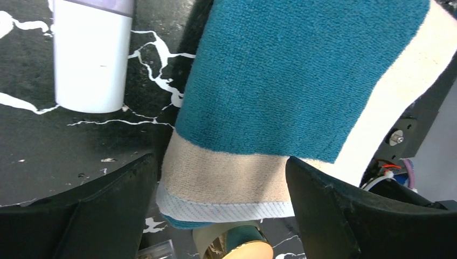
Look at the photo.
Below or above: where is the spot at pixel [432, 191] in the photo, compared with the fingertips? Below.
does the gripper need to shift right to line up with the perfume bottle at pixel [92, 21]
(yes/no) No.
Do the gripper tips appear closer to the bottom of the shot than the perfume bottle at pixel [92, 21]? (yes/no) Yes.
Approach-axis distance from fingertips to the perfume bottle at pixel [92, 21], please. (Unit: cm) 1.3 cm.
